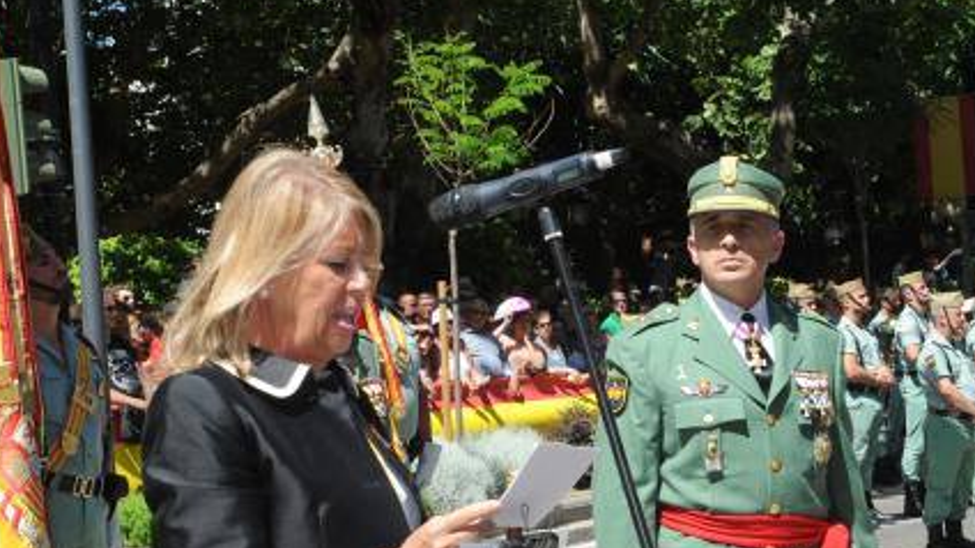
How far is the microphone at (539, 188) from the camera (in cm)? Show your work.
Edges: (429, 215), (623, 158)
Actual span across the view ≈ 32.5 cm
Apparent span = √((623 - 429)² + (215 - 158)²) = 202 px
Focal length ≈ 2050 px
Distance from the camera = focal length × actual span / apparent span = 2050 × 32.5 / 202 = 329.8 cm
